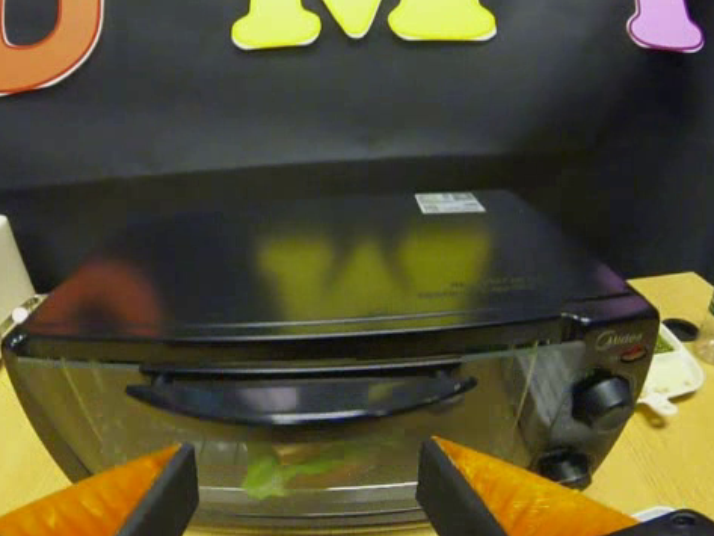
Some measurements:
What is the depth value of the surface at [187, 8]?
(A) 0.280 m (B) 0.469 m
B
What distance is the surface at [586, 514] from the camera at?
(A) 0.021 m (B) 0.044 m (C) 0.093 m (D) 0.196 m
C
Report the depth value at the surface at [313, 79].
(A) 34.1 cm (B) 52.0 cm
B
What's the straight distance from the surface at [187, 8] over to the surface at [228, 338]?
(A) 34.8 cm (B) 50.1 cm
B
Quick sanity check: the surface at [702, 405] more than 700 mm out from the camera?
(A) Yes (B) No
B
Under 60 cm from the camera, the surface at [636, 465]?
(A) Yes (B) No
A
